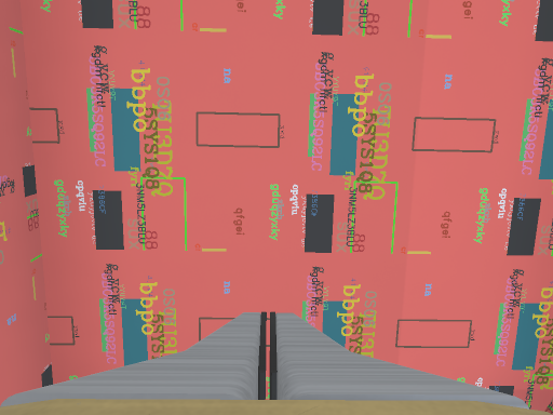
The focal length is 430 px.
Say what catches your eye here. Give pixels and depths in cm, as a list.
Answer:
- bin (278, 182): 18.6 cm

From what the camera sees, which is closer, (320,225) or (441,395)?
(441,395)

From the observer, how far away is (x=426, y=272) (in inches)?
7.69

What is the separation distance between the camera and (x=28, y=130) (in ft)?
0.580

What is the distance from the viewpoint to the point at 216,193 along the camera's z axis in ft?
0.610

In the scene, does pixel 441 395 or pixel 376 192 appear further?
pixel 376 192

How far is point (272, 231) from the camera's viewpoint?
19.0cm

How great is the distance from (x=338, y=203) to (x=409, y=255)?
0.040m

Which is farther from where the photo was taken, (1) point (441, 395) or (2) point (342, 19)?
(2) point (342, 19)

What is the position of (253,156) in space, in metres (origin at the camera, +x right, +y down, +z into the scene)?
(-0.010, -0.022, 0.183)

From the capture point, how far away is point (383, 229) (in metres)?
0.191

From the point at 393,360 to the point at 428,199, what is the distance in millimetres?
78

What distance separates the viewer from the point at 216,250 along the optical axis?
19.1cm

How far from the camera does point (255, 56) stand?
0.175 m

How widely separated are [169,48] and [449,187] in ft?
0.431

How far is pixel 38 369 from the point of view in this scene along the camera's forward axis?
0.616 feet

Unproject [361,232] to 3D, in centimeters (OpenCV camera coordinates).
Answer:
(3.7, 1.1, 19.1)

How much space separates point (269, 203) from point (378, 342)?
8.3cm
